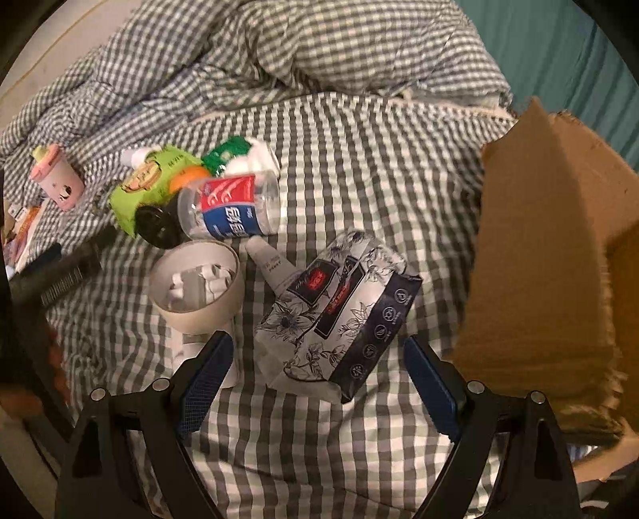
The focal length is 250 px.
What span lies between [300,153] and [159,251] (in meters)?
0.20

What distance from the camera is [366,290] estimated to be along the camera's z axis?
0.17 m

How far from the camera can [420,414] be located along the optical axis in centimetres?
14.8

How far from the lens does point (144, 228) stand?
210 mm

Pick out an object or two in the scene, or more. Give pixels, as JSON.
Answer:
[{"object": "cardboard box", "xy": [540, 246]}]

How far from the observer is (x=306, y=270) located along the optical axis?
19.9 centimetres

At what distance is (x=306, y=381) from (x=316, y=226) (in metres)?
0.15

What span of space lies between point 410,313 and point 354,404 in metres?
0.09

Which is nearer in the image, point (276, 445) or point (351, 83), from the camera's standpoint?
point (276, 445)

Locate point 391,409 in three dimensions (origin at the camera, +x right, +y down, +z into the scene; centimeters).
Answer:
(5.2, 10.3, 15.3)

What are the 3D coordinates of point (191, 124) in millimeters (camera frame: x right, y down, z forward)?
(-227, -254, 339)

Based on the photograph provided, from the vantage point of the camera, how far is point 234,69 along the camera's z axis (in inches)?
11.69

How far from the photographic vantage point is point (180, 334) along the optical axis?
19.0 cm

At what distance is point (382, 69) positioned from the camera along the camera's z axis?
0.891 feet

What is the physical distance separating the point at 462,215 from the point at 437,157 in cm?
9.2

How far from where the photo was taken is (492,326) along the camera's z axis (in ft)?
0.38

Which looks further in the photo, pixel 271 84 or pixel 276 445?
pixel 271 84

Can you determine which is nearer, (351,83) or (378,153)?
(378,153)
